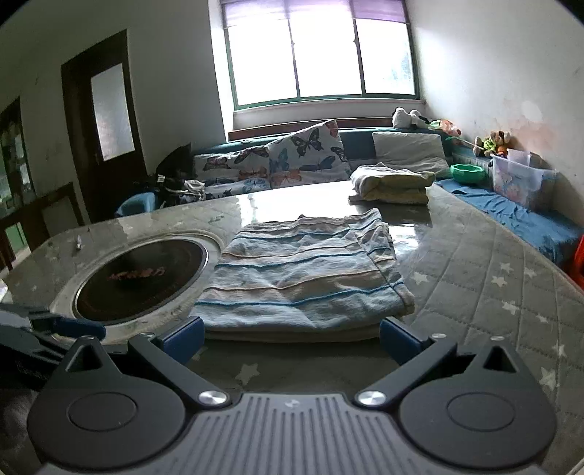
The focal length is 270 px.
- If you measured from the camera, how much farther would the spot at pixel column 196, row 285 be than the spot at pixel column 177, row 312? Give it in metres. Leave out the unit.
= 0.05
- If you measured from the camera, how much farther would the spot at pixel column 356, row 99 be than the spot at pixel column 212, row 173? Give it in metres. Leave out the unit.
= 0.52
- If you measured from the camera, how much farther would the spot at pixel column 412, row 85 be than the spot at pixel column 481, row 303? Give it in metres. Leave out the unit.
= 2.19
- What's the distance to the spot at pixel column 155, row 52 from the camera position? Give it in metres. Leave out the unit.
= 1.61
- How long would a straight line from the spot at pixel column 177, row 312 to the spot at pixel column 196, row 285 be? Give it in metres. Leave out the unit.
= 0.06
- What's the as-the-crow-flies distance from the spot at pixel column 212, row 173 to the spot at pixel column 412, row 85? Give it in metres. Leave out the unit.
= 2.41
